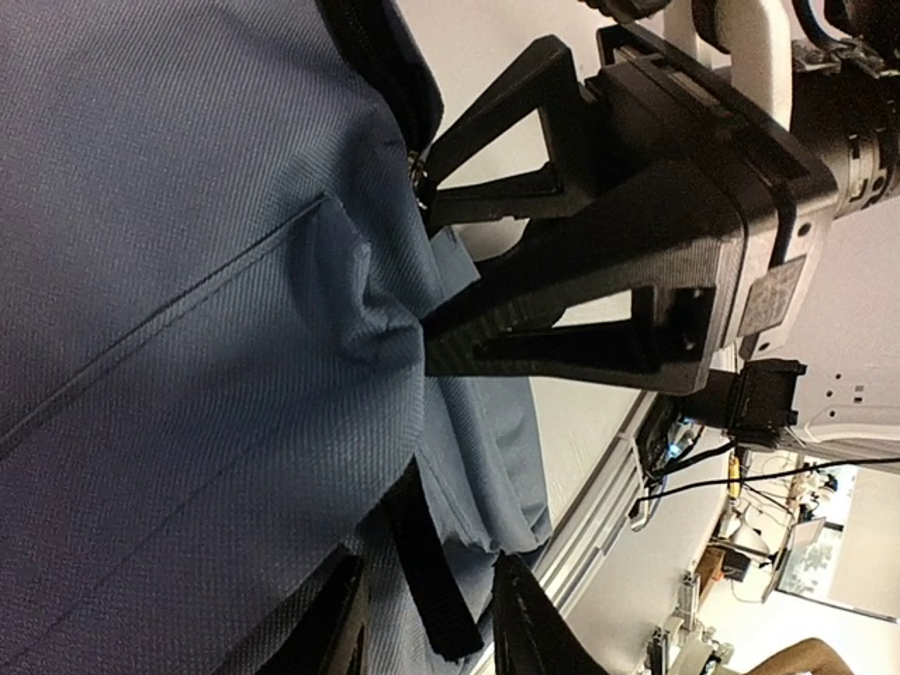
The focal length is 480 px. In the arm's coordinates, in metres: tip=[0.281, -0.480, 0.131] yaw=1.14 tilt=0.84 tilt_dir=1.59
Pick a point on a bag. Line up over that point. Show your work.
Bag: pixel (222, 273)
Going straight down, the gripper lands at: (439, 571)
Offset right in the image ≈ -0.026 m
Offset up in the image ≈ 0.063 m
Image right, in the arm's axes = (cos(yaw), sin(yaw)) = (cos(1.14), sin(1.14)) = (0.418, 0.909)
Image up, in the arm's axes = (-sin(yaw), cos(yaw)) = (-0.909, 0.418)
Move = offset right · image right + offset up · image up = -0.026 · (0.418, 0.909) + 0.063 · (-0.909, 0.418) = (-0.068, 0.003) m
Target = tip + move = (0.281, -0.480) + (-0.068, 0.003) = (0.213, -0.477) m
Length of the move = √((-0.068)² + 0.003²) = 0.068 m
Lined up before moving (within 0.02 m)? 0.068 ≥ 0.02, so no
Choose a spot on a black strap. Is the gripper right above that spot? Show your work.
Black strap: pixel (452, 632)
Going straight down, the gripper lands at: (439, 571)
Offset right in the image ≈ -0.006 m, after correcting for the viewing angle (in raw pixels, the point is right of the landing spot)
Offset up in the image ≈ -0.009 m
Image right, in the arm's axes = (cos(yaw), sin(yaw)) = (cos(1.14), sin(1.14)) = (0.418, 0.909)
Image up, in the arm's axes = (-sin(yaw), cos(yaw)) = (-0.909, 0.418)
Move = offset right · image right + offset up · image up = -0.006 · (0.418, 0.909) + (-0.009) · (-0.909, 0.418) = (0.006, -0.009) m
Target = tip + move = (0.281, -0.480) + (0.006, -0.009) = (0.287, -0.489) m
Length of the move = √(0.006² + (-0.009)²) = 0.011 m
Lined up (within 0.02 m)? 0.011 < 0.02, so yes
